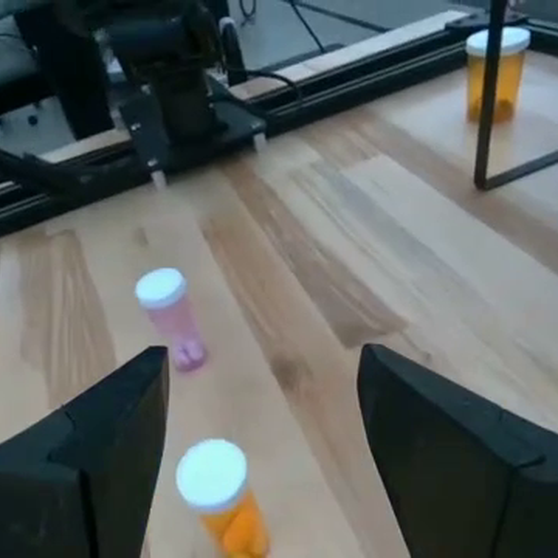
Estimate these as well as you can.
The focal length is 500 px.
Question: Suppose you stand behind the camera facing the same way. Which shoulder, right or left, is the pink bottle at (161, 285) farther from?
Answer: right

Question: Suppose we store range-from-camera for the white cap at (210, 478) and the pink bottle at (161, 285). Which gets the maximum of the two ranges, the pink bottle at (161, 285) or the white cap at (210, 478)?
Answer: the pink bottle

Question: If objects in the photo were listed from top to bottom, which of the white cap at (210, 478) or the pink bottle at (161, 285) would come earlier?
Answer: the pink bottle

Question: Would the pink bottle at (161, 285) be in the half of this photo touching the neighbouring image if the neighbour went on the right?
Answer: no

